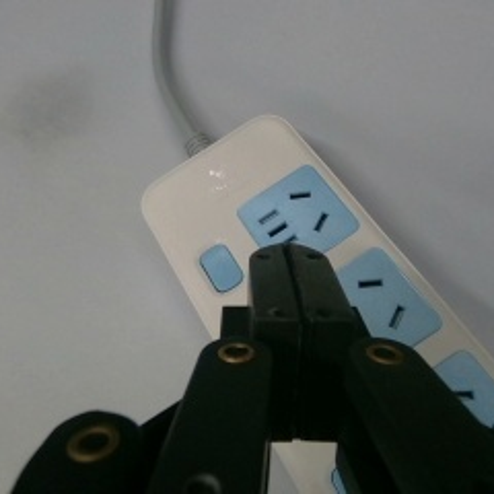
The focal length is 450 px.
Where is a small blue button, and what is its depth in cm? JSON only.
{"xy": [217, 268], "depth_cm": 16.4}
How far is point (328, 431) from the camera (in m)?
0.08
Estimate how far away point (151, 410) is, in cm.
17.7
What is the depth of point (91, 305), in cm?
20.0
